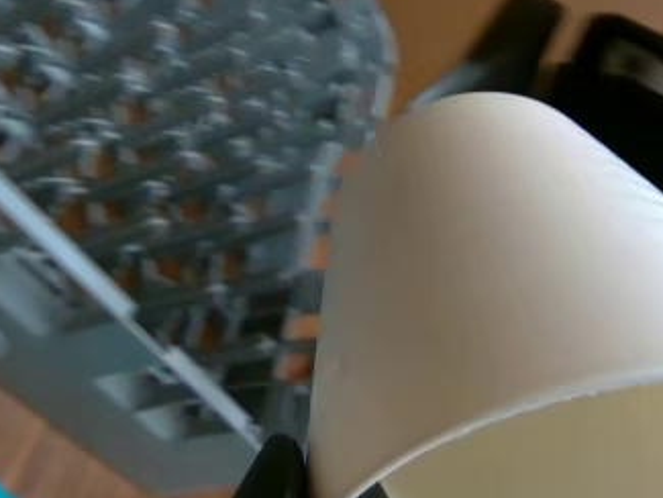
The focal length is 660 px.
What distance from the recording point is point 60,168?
0.382 meters

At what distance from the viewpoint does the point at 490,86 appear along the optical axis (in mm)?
204

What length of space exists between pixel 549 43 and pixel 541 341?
17.3cm

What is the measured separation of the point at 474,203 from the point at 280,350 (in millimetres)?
370

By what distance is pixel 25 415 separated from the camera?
1.108ft

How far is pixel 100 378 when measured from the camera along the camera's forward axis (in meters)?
0.314

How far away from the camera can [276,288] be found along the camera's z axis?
48.4 cm

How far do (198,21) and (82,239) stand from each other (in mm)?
224

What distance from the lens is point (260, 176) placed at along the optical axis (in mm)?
533

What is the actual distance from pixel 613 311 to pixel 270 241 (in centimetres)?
45.4

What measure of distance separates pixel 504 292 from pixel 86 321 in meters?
0.246

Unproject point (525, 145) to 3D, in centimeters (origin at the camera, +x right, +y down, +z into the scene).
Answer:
(3.2, -1.7, 11.0)

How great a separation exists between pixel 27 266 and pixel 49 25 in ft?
0.622

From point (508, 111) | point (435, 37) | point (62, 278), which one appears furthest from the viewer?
point (435, 37)

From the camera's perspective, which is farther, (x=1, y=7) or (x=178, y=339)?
(x=178, y=339)

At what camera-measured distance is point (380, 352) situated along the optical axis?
84 millimetres

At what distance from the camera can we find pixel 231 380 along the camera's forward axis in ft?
1.451

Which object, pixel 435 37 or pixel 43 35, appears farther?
pixel 435 37

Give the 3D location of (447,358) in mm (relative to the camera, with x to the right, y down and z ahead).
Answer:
(13, 12, 75)

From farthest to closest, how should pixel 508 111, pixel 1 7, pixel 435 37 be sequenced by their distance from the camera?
pixel 435 37 > pixel 1 7 > pixel 508 111

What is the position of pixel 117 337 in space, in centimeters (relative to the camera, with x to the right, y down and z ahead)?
(-9.5, 3.9, 29.1)

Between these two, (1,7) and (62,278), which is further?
(1,7)

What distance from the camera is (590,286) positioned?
7.6cm
